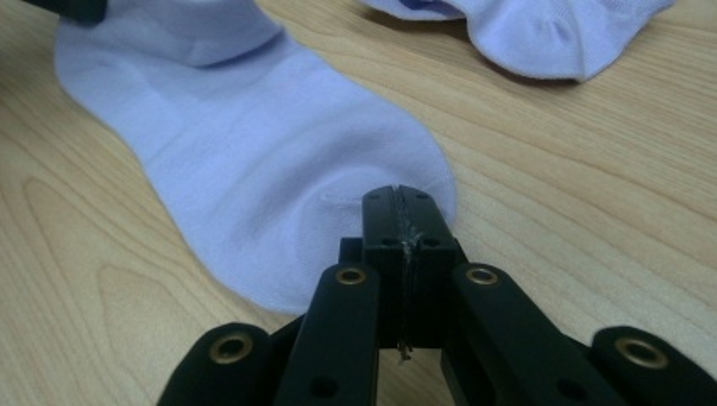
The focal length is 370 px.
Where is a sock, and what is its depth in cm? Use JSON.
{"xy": [264, 141], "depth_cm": 12.0}
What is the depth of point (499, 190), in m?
0.119
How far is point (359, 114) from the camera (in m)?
0.118
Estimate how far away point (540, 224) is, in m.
0.112
